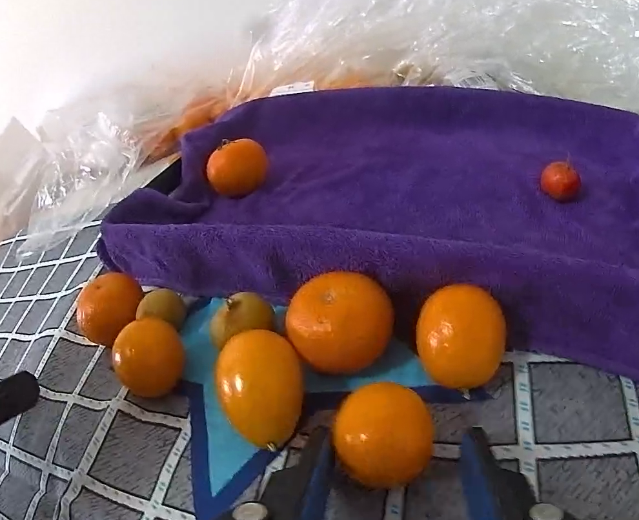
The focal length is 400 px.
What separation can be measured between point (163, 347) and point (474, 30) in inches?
14.50

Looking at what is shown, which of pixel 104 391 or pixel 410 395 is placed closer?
pixel 410 395

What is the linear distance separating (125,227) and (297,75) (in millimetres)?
254

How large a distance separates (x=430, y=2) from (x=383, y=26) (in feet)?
0.178

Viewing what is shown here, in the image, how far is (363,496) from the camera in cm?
10.6

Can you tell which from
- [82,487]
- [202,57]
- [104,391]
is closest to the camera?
[82,487]

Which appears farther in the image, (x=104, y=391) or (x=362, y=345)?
(x=104, y=391)

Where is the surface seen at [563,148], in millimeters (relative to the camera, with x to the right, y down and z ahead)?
(166, -88, 238)

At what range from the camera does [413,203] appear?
0.214 meters

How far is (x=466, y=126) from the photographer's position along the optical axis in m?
0.278

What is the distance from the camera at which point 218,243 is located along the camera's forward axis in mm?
177

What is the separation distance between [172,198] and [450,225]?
0.177 meters

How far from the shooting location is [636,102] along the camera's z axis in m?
0.271

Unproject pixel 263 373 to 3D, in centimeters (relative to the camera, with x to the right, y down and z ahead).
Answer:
(-1.9, 3.6, 12.5)

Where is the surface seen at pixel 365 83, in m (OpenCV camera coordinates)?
(0.036, -0.170, 0.354)

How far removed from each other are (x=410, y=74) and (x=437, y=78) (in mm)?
28

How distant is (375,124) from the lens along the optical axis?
307 mm

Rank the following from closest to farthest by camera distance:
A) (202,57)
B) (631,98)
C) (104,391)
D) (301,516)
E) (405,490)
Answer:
1. (301,516)
2. (405,490)
3. (104,391)
4. (631,98)
5. (202,57)

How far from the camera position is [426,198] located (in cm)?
21.6

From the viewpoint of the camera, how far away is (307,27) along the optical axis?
0.376 m

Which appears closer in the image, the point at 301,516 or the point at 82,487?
the point at 301,516

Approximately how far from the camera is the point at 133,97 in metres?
0.400

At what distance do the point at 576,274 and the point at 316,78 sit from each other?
32.4cm
